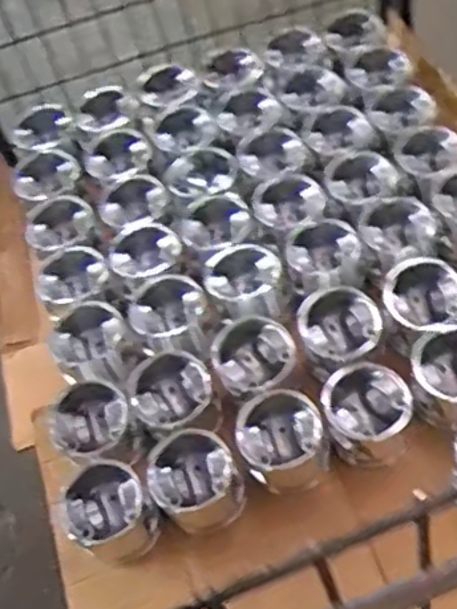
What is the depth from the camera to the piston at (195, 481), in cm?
87.5
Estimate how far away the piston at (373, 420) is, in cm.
88.8
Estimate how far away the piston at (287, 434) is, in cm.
88.3
